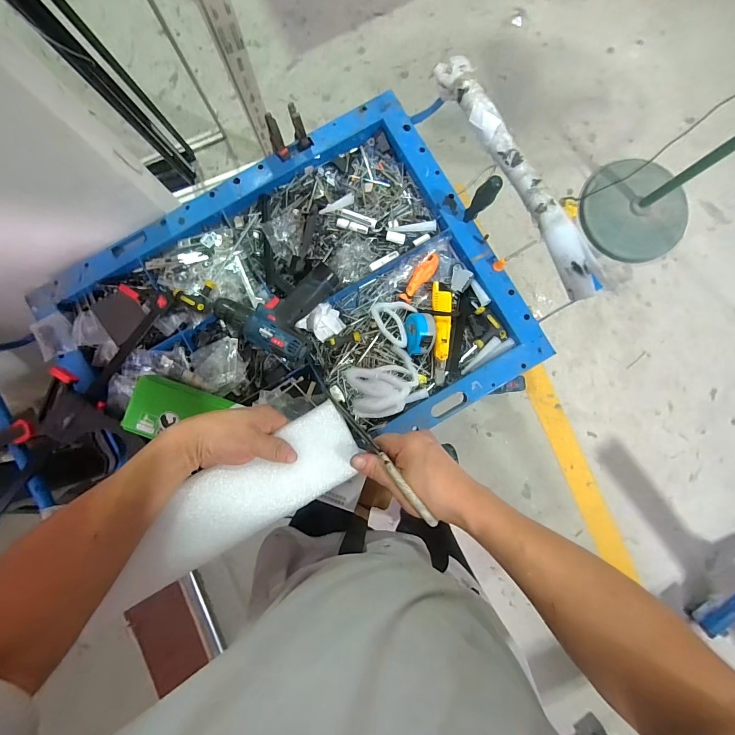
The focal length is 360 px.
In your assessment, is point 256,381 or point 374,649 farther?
point 256,381

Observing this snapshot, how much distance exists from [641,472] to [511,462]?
0.492 m

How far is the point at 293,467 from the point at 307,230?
18.34 inches

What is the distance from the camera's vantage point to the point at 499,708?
0.775 feet

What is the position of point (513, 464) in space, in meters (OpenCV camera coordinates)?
(0.566, 0.377, 1.398)

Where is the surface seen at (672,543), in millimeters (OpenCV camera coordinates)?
(1161, 672, 1374)

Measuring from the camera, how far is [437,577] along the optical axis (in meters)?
0.394

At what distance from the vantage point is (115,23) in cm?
141.1

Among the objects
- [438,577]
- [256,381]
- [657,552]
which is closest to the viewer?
[438,577]

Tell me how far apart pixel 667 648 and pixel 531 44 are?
6.767ft

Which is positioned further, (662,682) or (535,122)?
(535,122)

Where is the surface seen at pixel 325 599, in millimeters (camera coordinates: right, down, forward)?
(-40, 219, 341)

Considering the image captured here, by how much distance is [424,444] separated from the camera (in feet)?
1.293

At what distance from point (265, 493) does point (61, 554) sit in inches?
6.86

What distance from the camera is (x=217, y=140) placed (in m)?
1.435

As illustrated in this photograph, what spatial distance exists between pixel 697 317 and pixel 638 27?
123.8cm

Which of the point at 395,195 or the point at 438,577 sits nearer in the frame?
the point at 438,577

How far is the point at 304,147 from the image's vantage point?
2.277 feet

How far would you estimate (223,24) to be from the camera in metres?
0.709

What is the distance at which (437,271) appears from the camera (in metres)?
0.695

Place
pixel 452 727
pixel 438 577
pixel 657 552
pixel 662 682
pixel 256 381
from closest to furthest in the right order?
pixel 452 727 < pixel 662 682 < pixel 438 577 < pixel 256 381 < pixel 657 552

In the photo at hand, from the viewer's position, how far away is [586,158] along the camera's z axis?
149.1 centimetres

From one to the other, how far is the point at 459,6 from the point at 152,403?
78.91 inches
